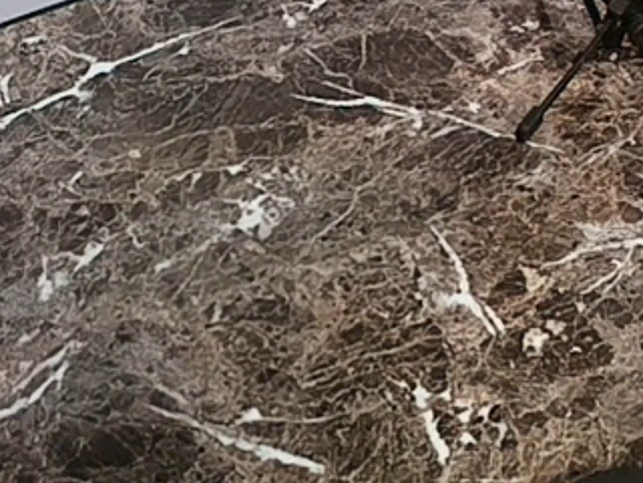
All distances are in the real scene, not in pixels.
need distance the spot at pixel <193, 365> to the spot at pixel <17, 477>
100 mm.
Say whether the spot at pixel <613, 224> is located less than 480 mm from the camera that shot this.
Yep.
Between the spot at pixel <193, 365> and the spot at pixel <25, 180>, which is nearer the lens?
The spot at pixel <193, 365>.
